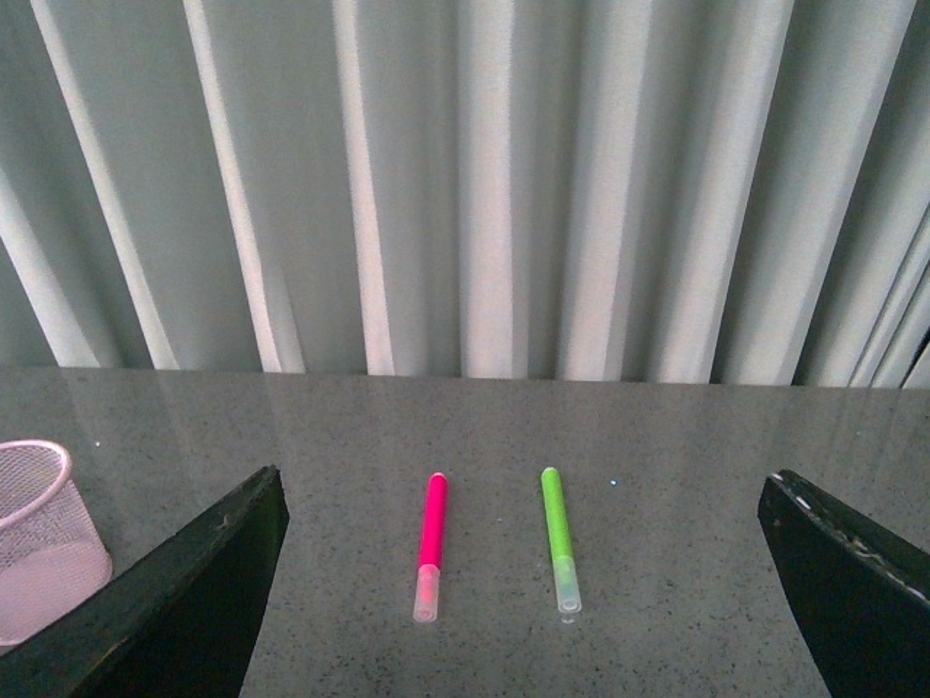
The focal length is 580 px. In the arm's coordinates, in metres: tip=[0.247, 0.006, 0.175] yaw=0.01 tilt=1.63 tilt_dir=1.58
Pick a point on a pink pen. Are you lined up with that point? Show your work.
Pink pen: at (433, 516)
Where the gripper would land if lowered straight down: below the picture
Offset right in the picture ≈ -0.040 m
Offset up in the picture ≈ 0.267 m
Picture right, in the arm's axes = (cos(yaw), sin(yaw)) = (cos(0.01), sin(0.01)) = (1.000, 0.010)
Picture up, in the arm's axes = (-sin(yaw), cos(yaw)) = (-0.010, 1.000)
Move = offset right × picture right + offset up × picture up = -0.040 × (1.000, 0.010) + 0.267 × (-0.010, 1.000) = (-0.043, 0.267) m
Target = tip + move = (0.247, 0.006) + (-0.043, 0.267) = (0.204, 0.273) m
Length of the move = √((-0.043)² + 0.267²) = 0.270 m
Lined up (within 0.02 m)? 0.270 ≥ 0.02, so no
